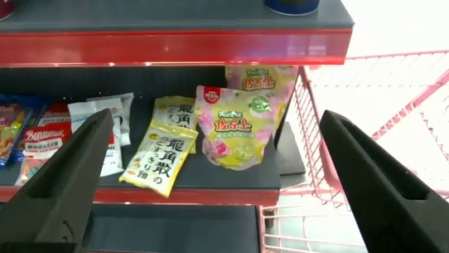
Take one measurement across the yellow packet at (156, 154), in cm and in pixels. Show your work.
Real size ≈ 12.2 cm
Edges: (139, 146), (181, 167)
Size in the image = √((181 − 139)² + (167 − 146)²) = 47 px
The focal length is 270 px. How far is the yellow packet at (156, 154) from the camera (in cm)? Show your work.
Depth = focal length × real size / size in the image = 270 × 12.2 / 47 = 70.1 cm
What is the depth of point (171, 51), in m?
0.316
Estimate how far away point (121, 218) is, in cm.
100.5
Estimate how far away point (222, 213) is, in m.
1.001
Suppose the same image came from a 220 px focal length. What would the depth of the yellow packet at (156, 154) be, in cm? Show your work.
Depth = focal length × real size / size in the image = 220 × 12.2 / 47 = 57.1 cm
